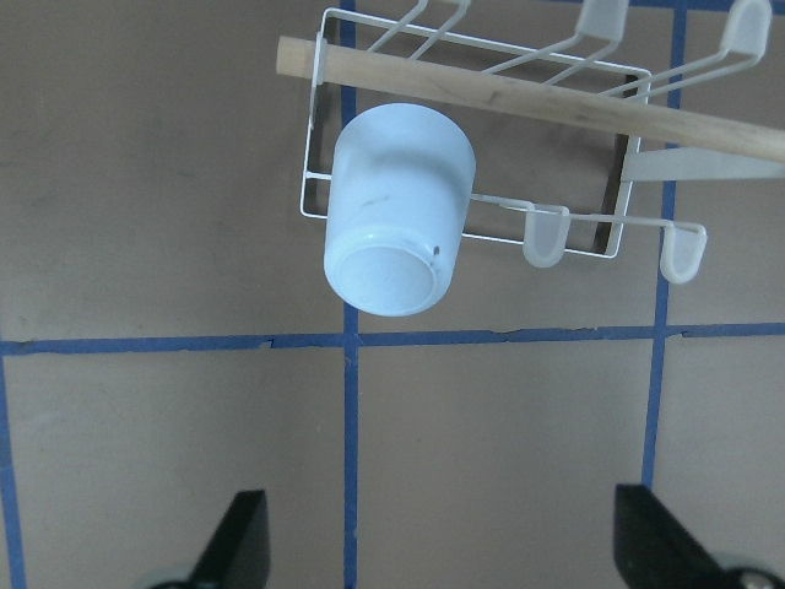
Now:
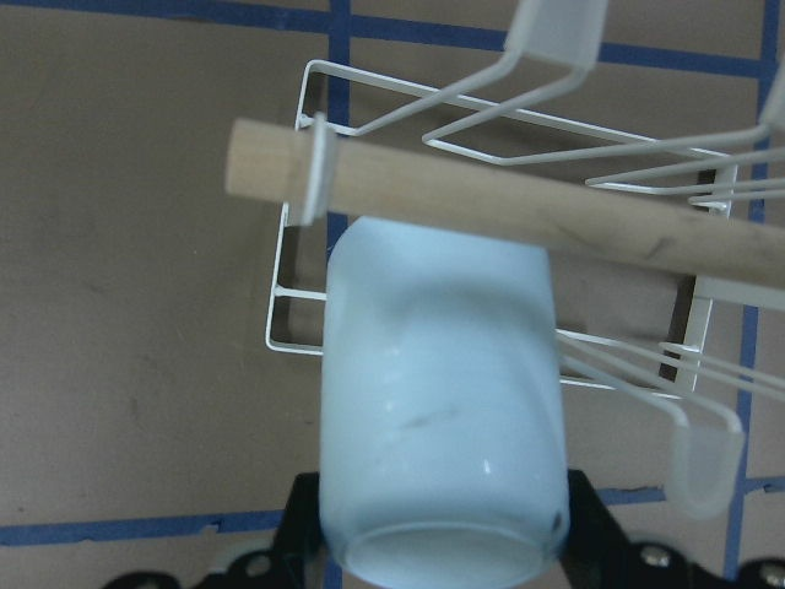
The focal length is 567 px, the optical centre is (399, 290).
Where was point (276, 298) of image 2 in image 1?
[307, 180]
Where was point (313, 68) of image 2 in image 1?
[329, 13]
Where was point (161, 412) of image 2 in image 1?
[231, 262]
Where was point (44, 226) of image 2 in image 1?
[150, 132]
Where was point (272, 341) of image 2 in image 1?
[305, 211]
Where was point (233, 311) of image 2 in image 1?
[278, 191]
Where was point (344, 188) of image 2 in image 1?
[330, 68]
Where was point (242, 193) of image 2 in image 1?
[283, 72]
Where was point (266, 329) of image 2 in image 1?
[300, 202]
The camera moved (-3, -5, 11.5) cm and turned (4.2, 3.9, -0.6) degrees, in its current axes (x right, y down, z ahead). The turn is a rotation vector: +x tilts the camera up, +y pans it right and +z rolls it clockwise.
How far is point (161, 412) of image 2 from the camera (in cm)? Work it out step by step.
Match in image 1: (231, 262)
Lens distortion: small
With the camera's turn undone = (231, 262) rotated by (-4.2, -3.9, 0.6) degrees = (188, 301)
Shift in y = 301 - 412 = -111 px
Pixels from centre = 301 - 290 = 11 px
Depth = (focal length * move down - pixels from centre * move ahead) / shift = (567 * (-5) - 11 * 11.5) / (-111) = (-2835 - 126.5) / (-111) = -2961.5 / (-111) = 26.7 cm
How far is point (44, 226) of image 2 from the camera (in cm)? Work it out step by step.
Match in image 1: (150, 132)
Lens distortion: small
With the camera's turn undone = (150, 132) rotated by (-4.2, -3.9, 0.6) degrees = (109, 169)
Shift in x = 109 - 44 = 65 px
Pixels from centre = 109 - 399 = -290 px
Depth = (focal length * move right - pixels from centre * move ahead) / shift = (567 * (-3) - (-290) * 11.5) / 65 = (-1701 - (-3335)) / 65 = 1634 / 65 = 25.1 cm
